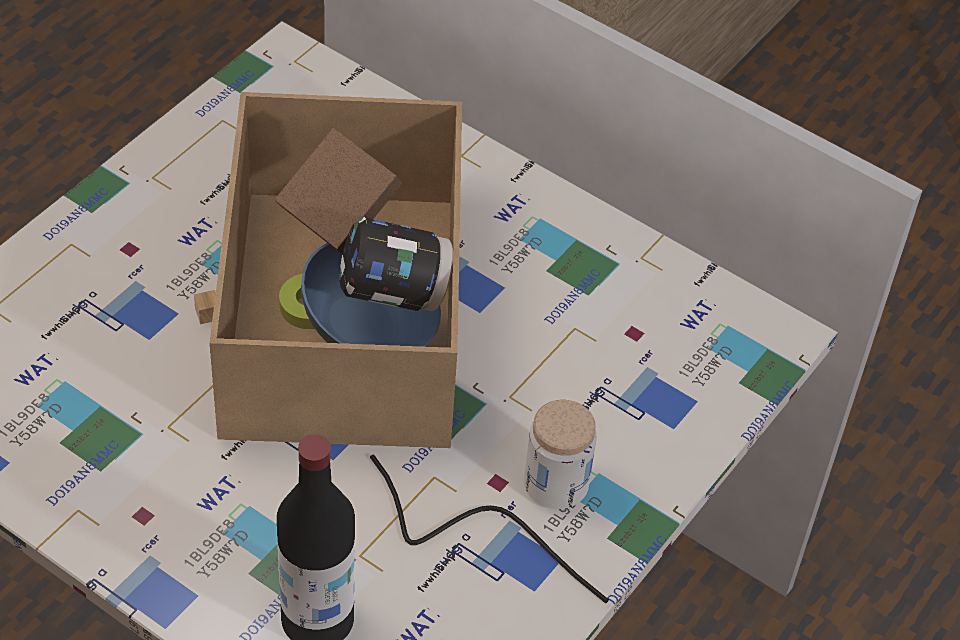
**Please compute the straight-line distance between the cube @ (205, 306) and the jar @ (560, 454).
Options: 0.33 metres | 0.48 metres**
0.48 metres

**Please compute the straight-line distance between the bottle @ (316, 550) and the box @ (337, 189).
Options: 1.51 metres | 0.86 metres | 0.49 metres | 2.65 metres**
0.49 metres

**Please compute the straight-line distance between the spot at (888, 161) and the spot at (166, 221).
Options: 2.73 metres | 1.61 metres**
1.61 metres

